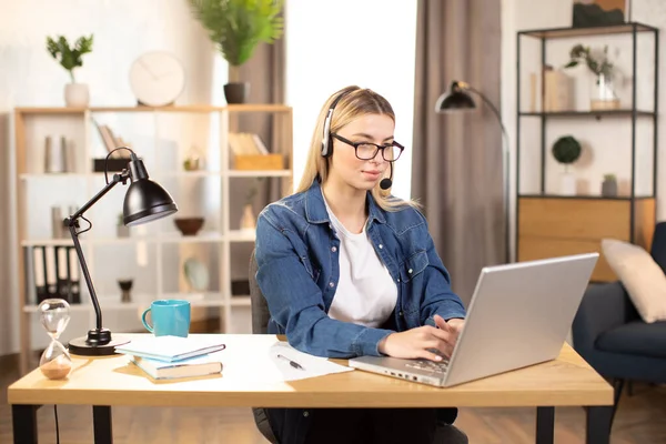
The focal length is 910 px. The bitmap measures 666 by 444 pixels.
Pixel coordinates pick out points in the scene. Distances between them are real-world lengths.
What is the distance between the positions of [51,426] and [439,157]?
8.58ft

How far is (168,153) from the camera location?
17.6ft

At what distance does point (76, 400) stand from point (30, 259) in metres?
3.42

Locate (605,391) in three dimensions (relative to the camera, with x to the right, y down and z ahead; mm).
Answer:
(492, 306, 1642)

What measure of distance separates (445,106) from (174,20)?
174 centimetres

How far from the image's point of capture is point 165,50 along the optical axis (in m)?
5.31

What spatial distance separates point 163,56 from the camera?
4.80 m

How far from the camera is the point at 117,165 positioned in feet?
15.3

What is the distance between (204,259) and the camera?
5.48 m

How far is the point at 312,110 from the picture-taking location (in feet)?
17.3

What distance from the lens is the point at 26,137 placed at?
16.4 ft

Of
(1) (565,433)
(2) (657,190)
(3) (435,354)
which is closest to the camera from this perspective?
(3) (435,354)

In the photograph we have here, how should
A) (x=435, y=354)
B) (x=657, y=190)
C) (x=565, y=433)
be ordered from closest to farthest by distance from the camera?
1. (x=435, y=354)
2. (x=565, y=433)
3. (x=657, y=190)

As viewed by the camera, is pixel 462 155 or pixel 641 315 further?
pixel 462 155

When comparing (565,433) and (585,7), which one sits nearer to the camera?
(565,433)

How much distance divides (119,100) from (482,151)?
2.10 meters

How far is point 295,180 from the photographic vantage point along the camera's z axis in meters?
5.06

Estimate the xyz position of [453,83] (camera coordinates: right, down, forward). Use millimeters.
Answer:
(623, -715, 4703)

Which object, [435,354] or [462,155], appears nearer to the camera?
[435,354]

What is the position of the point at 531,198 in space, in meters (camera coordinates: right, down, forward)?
(1.06, -0.13, 4.88)

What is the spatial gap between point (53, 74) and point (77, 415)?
208cm

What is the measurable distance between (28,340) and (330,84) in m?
2.17

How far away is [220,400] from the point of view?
1.63 metres
